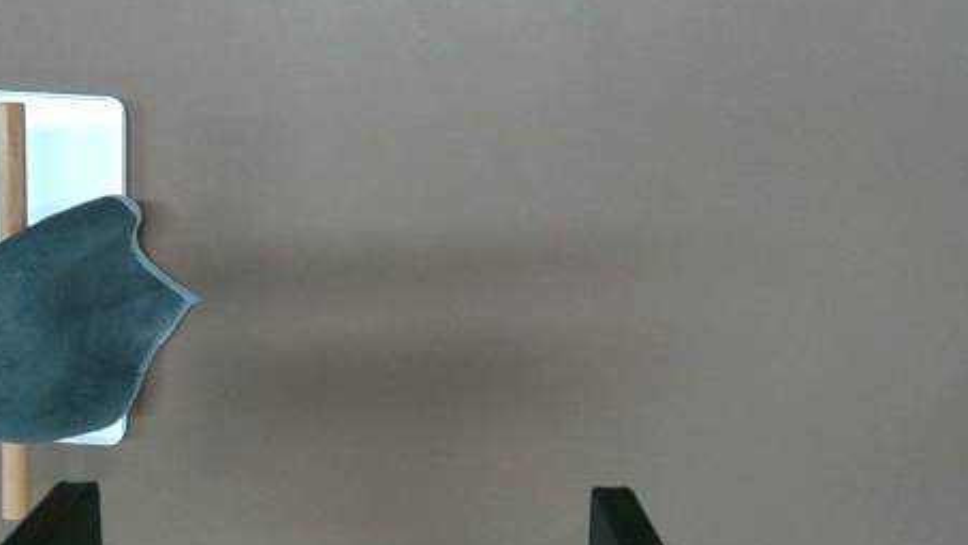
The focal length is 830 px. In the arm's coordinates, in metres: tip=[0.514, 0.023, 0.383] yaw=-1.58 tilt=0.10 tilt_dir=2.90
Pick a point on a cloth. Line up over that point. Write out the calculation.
Cloth: pixel (26, 340)
Going straight down, the gripper lands at: (399, 177)
Error right in the image ≈ -0.202 m
Error up in the image ≈ -0.069 m
Image right, in the arm's axes = (cos(yaw), sin(yaw)) = (cos(-1.58), sin(-1.58)) = (-0.009, -1.000)
Image up, in the arm's axes = (-sin(yaw), cos(yaw)) = (1.000, -0.009)
Move = error right × image right + error up × image up = -0.202 × (-0.009, -1.000) + (-0.069) × (1.000, -0.009) = (-0.067, 0.203) m
Goal = tip + move = (0.514, 0.023) + (-0.067, 0.203) = (0.447, 0.226) m
Length of the move = √((-0.067)² + 0.203²) = 0.214 m
Already lined up (within 0.02 m)? 0.214 ≥ 0.02, so no
